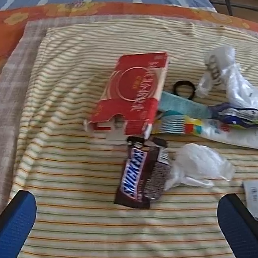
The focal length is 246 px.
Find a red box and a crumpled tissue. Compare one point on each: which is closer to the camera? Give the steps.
Red box: pixel (133, 91), depth: about 30.7 cm
Crumpled tissue: pixel (197, 169), depth: about 24.4 cm
Compare the depths: 24.4 < 30.7
Closer: crumpled tissue
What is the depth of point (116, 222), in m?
0.238
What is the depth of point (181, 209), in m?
0.249
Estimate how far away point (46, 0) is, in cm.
70.5
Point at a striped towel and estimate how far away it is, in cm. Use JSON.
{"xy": [83, 234], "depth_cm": 22.8}
